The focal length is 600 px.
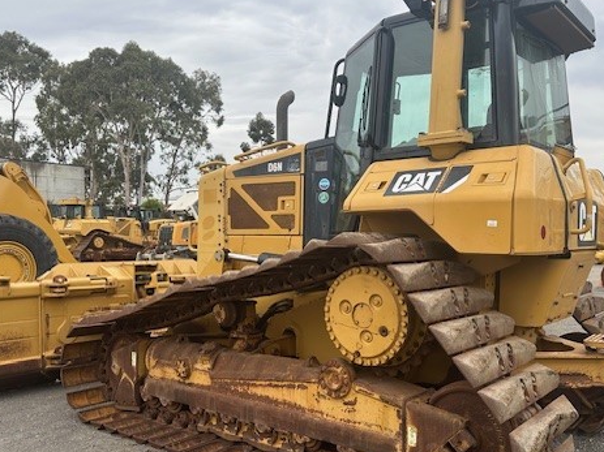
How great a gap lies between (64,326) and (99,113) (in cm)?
3553

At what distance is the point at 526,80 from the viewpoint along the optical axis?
371 centimetres

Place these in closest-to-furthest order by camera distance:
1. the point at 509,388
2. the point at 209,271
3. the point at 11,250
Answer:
1. the point at 509,388
2. the point at 209,271
3. the point at 11,250

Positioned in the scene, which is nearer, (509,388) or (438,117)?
(509,388)

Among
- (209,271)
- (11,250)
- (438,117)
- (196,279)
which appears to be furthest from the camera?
(11,250)

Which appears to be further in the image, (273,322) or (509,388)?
(273,322)

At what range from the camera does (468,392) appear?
3.04 m

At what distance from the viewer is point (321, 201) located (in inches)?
166

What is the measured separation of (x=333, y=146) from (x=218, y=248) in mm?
1348

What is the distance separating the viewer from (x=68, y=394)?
4888mm

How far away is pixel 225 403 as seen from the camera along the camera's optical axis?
4.03 meters

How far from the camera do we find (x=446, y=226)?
309 centimetres

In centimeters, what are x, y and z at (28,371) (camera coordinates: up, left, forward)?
(-132, 246, 541)

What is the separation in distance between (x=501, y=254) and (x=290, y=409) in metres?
1.60

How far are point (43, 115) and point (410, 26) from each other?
41293mm

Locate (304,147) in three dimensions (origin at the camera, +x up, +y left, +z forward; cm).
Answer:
(56, -2, 436)

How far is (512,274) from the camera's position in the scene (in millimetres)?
3581

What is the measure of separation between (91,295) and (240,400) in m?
2.47

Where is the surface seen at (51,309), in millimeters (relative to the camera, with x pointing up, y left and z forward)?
(-769, 2295, 5537)

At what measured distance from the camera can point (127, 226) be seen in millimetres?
20446

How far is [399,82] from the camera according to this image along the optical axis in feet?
12.6

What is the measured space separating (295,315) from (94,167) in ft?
131
